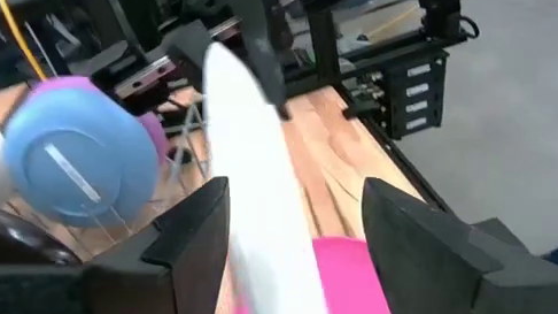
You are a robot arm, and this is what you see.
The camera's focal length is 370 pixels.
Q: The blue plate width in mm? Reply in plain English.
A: Around 179 millimetres, I'd say.
